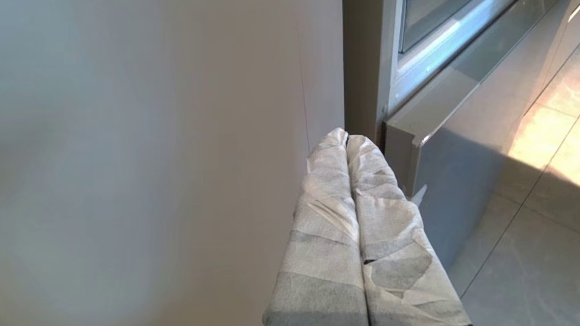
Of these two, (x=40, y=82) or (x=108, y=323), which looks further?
(x=108, y=323)

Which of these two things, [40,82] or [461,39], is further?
[461,39]

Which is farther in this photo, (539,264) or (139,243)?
(539,264)

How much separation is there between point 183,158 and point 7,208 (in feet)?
0.41

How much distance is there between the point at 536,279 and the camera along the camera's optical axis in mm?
1190

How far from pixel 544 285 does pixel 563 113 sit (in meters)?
0.90

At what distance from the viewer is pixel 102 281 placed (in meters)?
0.33

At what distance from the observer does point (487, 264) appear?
49.00 inches

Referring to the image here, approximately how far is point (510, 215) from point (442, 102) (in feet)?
3.36

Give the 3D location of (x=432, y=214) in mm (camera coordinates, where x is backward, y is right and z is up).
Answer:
(-707, 256, -91)

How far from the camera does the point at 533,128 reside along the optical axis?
5.399 feet

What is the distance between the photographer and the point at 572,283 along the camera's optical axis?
1.17m

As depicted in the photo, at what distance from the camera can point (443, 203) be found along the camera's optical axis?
0.73m

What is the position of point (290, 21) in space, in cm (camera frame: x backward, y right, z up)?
(-36.1, 0.0, 12.7)

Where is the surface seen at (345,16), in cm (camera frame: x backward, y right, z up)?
(-45.6, 6.3, 16.7)

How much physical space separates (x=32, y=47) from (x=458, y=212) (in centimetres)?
87.2

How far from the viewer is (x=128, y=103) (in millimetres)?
278

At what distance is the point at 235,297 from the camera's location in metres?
0.50

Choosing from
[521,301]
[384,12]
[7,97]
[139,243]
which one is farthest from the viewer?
[521,301]

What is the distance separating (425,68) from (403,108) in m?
0.08

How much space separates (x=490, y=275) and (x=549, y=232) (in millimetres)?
291

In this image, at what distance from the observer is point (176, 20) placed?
0.28m

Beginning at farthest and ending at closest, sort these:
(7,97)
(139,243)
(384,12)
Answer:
(384,12) > (139,243) > (7,97)
